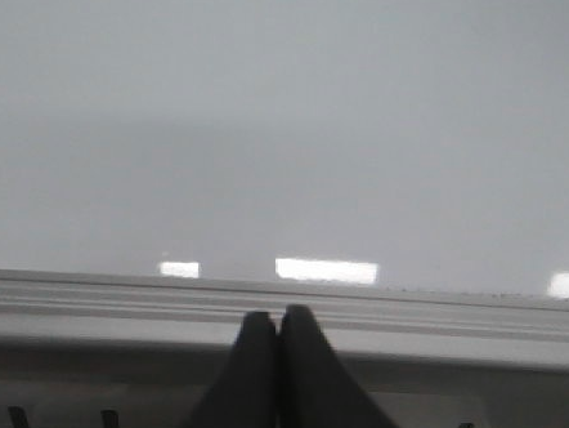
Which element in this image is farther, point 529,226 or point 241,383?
point 529,226

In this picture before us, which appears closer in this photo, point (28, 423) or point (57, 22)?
point (57, 22)

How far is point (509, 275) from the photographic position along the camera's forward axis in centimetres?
18.4

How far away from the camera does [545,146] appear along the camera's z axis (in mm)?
186

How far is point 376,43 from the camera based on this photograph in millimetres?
186

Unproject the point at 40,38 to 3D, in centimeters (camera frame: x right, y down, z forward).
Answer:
(-7.1, -5.1, 18.2)

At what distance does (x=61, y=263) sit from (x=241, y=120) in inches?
2.57

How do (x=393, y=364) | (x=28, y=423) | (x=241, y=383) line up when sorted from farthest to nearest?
(x=28, y=423), (x=393, y=364), (x=241, y=383)

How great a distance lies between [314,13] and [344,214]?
0.060 m

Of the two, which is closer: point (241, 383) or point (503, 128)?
point (241, 383)

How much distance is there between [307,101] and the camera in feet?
0.606

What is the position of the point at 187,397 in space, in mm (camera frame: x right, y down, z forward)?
(-42, 79, 278)

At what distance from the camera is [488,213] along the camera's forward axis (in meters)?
0.185

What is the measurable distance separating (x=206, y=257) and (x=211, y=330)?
0.076 ft

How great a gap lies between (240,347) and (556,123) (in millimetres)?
133

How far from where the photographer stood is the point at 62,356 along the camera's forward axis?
0.173 metres

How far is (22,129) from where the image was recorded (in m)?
0.182

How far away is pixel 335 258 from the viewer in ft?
0.596

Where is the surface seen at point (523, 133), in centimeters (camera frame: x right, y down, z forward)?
(7.0, -2.4, 18.6)

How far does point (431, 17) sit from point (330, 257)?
3.06 inches

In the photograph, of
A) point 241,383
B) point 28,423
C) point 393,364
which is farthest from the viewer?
point 28,423

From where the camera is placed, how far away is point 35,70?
0.182 m
